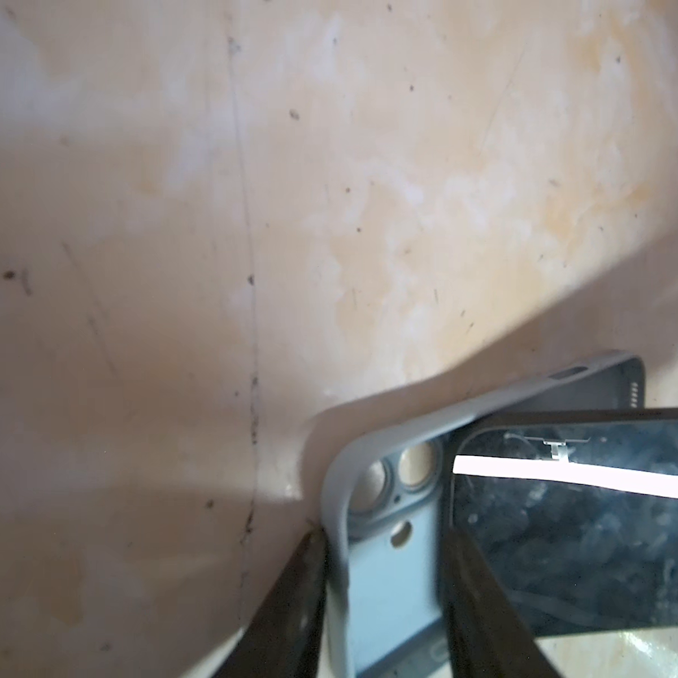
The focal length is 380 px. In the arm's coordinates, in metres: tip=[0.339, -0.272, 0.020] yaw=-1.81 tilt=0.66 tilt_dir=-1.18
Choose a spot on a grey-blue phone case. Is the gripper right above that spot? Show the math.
Grey-blue phone case: at (392, 586)
Going straight down, the gripper lands at: (360, 533)
Offset right in the picture ≈ 0.009 m
Offset up in the picture ≈ -0.017 m
Picture right, in the arm's axes = (cos(yaw), sin(yaw)) = (cos(-1.81), sin(-1.81)) = (-0.237, -0.972)
Picture up, in the arm's axes = (-sin(yaw), cos(yaw)) = (0.972, -0.237)
Move = offset right * picture right + offset up * picture up = 0.009 * (-0.237, -0.972) + (-0.017) * (0.972, -0.237) = (-0.019, -0.005) m
New position = tip + move = (0.339, -0.272) + (-0.019, -0.005) = (0.320, -0.277) m
Distance to move = sqrt((-0.019)^2 + (-0.005)^2) = 0.01965 m
Lined up (within 0.02 m)? 0.01965 < 0.02, so yes
